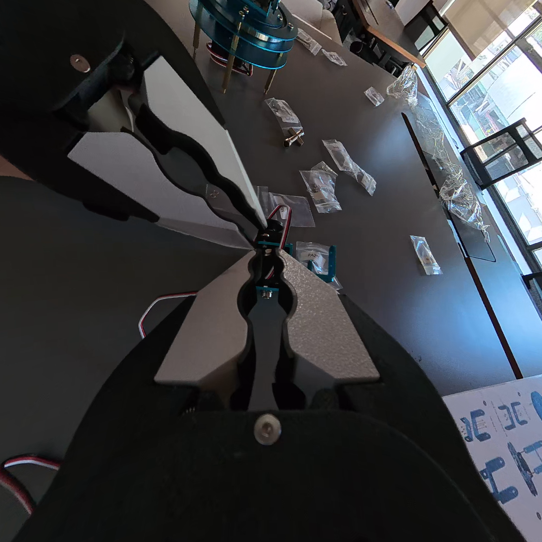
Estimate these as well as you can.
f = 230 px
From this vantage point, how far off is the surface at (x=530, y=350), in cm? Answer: 36.2 centimeters.
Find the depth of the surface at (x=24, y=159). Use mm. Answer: 86 millimeters.
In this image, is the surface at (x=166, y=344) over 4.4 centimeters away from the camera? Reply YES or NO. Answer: YES.
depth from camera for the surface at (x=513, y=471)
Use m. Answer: 0.240 meters.
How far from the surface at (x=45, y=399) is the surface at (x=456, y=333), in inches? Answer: 16.0 inches.
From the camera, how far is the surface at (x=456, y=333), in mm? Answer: 299 millimeters.
